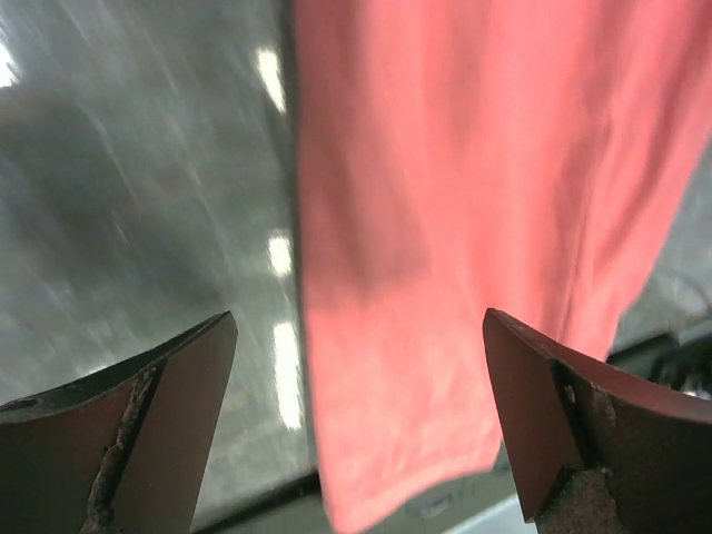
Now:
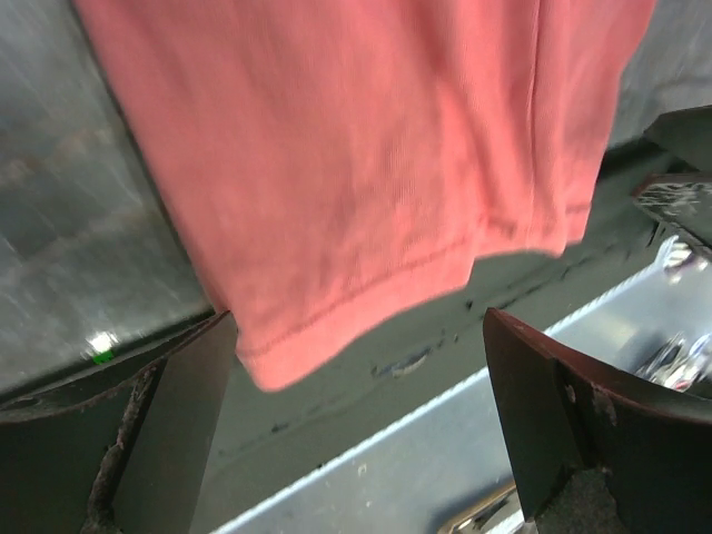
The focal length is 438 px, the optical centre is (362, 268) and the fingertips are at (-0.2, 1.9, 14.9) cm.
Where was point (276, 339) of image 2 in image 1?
[356, 500]
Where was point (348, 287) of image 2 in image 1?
[410, 462]
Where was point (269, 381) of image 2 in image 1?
[346, 526]
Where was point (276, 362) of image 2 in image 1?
[353, 514]
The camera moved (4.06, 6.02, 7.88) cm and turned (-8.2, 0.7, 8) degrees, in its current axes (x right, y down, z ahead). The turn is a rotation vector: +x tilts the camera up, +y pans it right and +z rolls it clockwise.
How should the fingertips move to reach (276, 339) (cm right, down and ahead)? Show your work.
Match in image 1: (356, 500)
Lens distortion: small
With the camera's turn undone = (356, 500) rotated by (8.2, -0.7, -8) degrees = (377, 424)
Parallax in x = 377 - 276 = 101 px
Pixels from centre = 377 - 362 = 15 px
Depth = (focal length × move right - pixels from centre × move ahead) / parallax = (438 × 4.06 - 15 × 7.88) / 101 = (1778.28 - 118.2) / 101 = 1660.08 / 101 = 16.4 cm
Right of the camera = (x - centre x) × depth / focal length = (276 - 362) × 16.4 / 438 = -3.2 cm
Down from the camera = (y - centre y) × depth / focal length = (339 - 268) × 16.4 / 438 = 2.7 cm
From the fingertips = (right, down, depth) - fingertips = (-3.2, 2.7, 16.4) - (-0.2, 1.9, 14.9) = (-3.0, 0.8, 1.5) cm
Between the fingers? maybe
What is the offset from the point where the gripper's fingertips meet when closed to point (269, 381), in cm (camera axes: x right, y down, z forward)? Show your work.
Match in image 1: (346, 526)
Lens distortion: small
With the camera's turn undone = (346, 526) rotated by (8.2, -0.7, -8) degrees = (371, 448)
Parallax in x = 371 - 269 = 102 px
Pixels from centre = 371 - 362 = 9 px
Depth = (focal length × move right - pixels from centre × move ahead) / parallax = (438 × 4.06 - 9 × 7.88) / 102 = (1778.28 - 70.92) / 102 = 1707.36 / 102 = 16.7 cm
Right of the camera = (x - centre x) × depth / focal length = (269 - 362) × 16.7 / 438 = -3.5 cm
Down from the camera = (y - centre y) × depth / focal length = (381 - 268) × 16.7 / 438 = 4.3 cm
From the fingertips = (right, down, depth) - fingertips = (-3.5, 4.3, 16.7) - (-0.2, 1.9, 14.9) = (-3.3, 2.4, 1.8) cm
Between the fingers? no
